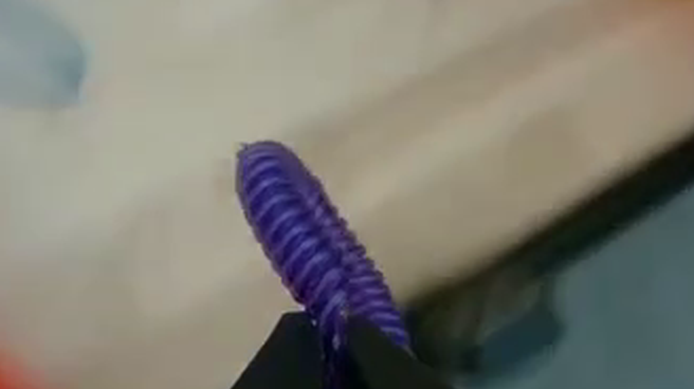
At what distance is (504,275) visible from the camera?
32.8cm

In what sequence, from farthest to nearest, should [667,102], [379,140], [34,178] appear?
[667,102] → [379,140] → [34,178]

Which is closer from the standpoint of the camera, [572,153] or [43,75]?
[43,75]

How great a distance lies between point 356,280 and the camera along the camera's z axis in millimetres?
114

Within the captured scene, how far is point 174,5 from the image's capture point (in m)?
0.291

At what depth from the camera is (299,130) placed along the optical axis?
316 millimetres

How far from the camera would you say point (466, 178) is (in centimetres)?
35.7

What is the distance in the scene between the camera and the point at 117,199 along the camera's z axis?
0.276 meters

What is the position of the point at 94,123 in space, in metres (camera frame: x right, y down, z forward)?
(-0.105, -0.029, 0.273)

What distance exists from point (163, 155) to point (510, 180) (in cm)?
18.2

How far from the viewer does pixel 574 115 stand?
391 mm

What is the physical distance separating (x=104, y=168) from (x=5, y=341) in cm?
8.0

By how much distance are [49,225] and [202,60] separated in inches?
3.79

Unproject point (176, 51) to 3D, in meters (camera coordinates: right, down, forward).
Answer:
(-0.074, -0.061, 0.291)

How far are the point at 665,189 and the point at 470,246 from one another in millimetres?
150

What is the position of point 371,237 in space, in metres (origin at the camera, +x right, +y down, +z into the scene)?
(0.010, 0.021, 0.329)

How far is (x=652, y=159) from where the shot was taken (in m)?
0.415

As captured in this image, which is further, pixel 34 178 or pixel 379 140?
pixel 379 140

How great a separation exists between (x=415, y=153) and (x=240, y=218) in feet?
0.315

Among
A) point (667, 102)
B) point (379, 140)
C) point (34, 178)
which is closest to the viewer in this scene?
point (34, 178)

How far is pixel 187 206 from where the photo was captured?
290mm

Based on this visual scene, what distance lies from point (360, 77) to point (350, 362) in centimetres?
25.6

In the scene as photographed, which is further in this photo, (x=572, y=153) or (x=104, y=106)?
(x=572, y=153)
